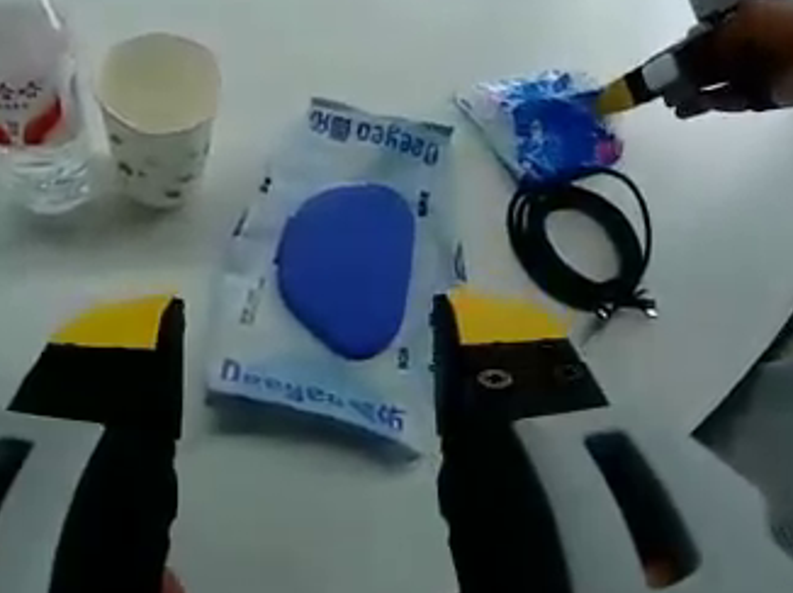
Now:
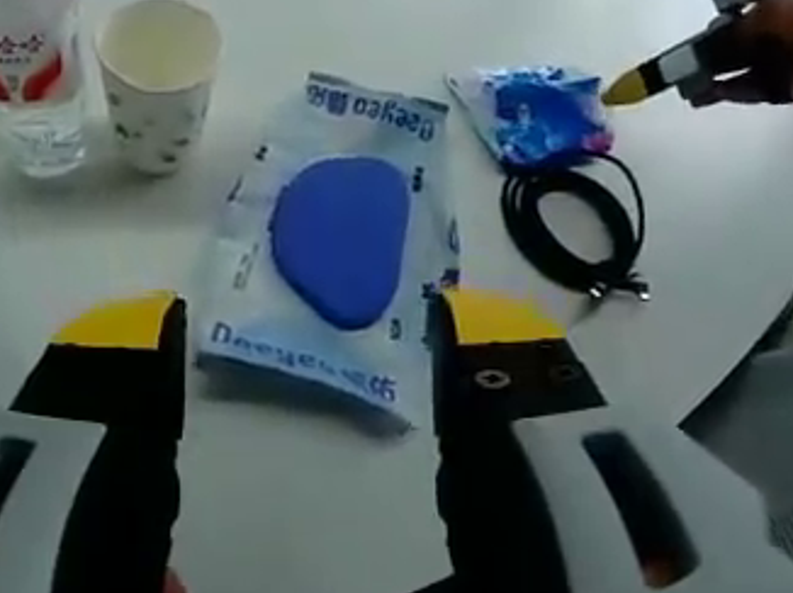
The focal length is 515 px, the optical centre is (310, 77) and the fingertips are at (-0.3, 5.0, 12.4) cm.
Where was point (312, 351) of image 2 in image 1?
[321, 384]
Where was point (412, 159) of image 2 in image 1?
[417, 184]
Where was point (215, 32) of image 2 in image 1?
[214, 69]
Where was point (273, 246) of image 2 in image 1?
[280, 279]
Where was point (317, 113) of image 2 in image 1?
[320, 140]
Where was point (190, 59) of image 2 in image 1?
[191, 99]
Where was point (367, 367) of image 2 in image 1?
[375, 397]
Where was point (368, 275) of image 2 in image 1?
[375, 305]
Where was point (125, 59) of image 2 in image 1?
[125, 102]
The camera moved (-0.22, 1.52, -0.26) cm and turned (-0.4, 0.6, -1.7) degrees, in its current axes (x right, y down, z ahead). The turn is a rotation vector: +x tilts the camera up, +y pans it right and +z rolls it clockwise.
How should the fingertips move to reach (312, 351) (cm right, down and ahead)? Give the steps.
Match in image 1: (321, 384)
Lens distortion: too large to triangulate
Depth ≈ 20.8 cm
Right of the camera ≈ 0.1 cm
Down from the camera ≈ 12.3 cm
From the fingertips = (right, down, depth) - fingertips = (0.1, 12.3, 20.8) - (-0.3, 5.0, 12.4) = (0.4, 7.3, 8.4) cm
Between the fingers? no
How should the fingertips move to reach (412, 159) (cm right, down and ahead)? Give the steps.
Match in image 1: (417, 184)
Lens distortion: too large to triangulate
Depth ≈ 32.0 cm
Right of the camera ≈ 6.5 cm
Down from the camera ≈ 5.2 cm
From the fingertips = (right, down, depth) - fingertips = (6.5, 5.2, 32.0) - (-0.3, 5.0, 12.4) = (6.8, 0.2, 19.6) cm
Between the fingers? no
